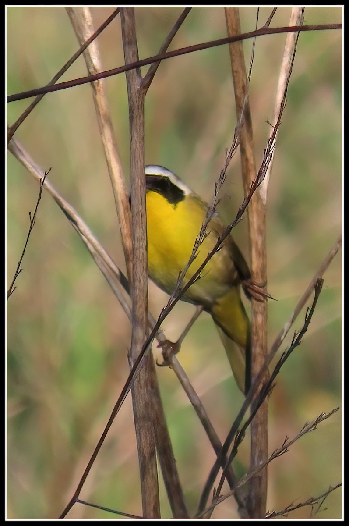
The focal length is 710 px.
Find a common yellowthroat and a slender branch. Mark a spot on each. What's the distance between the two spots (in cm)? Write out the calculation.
Common yellowthroat: at (215, 277), depth ≈ 36.1 cm
Slender branch: at (138, 279), depth ≈ 32.0 cm
Gap across the image ≈ 3.7 cm
Depth gap = 36.1 - 32.0 = 4.1 cm
Distance = sqrt(gap across the image^2 + depth gap^2) = sqrt(3.7^2 + 4.1^2) = 5.5 cm
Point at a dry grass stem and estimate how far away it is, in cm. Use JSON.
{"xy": [175, 52], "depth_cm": 30.4}
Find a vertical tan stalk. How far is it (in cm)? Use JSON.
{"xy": [258, 268], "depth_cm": 35.3}
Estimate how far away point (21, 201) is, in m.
0.36
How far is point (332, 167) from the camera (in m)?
0.35
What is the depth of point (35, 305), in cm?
35.9
